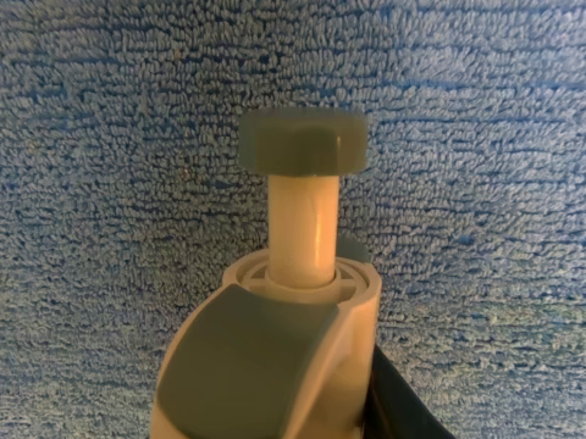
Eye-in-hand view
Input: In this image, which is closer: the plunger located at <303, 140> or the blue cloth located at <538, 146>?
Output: the plunger
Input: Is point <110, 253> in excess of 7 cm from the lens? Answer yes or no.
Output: yes
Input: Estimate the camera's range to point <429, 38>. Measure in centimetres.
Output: around 8.2 cm
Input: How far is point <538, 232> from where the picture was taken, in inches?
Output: around 3.7 in
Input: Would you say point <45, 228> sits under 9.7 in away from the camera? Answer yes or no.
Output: yes
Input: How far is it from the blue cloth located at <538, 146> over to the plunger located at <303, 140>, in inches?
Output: around 2.2 in
